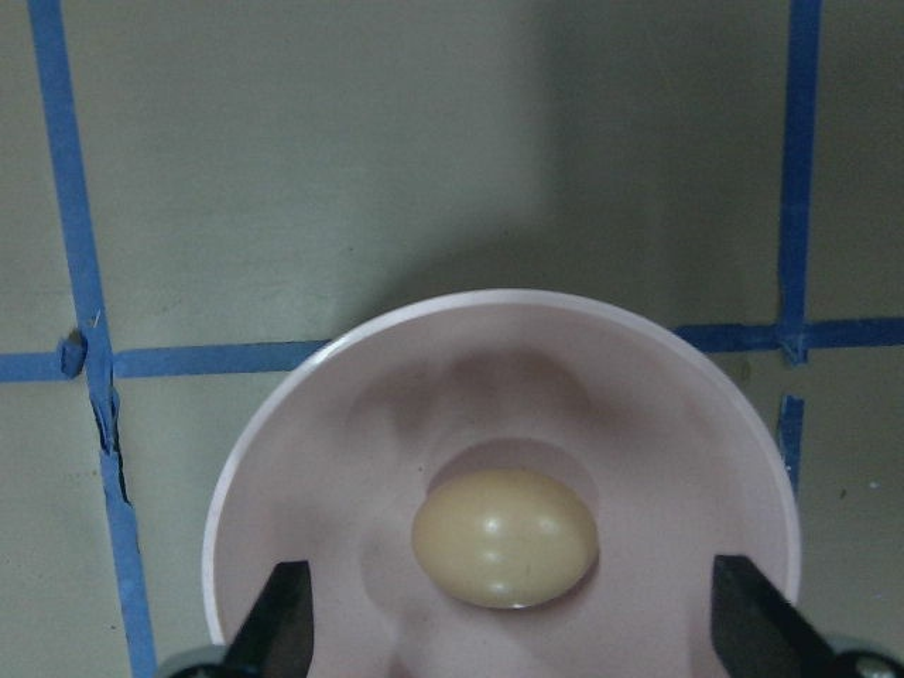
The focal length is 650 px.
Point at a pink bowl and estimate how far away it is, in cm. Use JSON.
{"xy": [567, 387], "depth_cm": 21.4}
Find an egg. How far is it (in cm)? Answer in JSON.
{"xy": [503, 537], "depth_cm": 19.3}
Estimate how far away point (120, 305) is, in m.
0.219
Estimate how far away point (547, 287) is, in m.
0.220
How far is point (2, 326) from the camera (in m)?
0.218
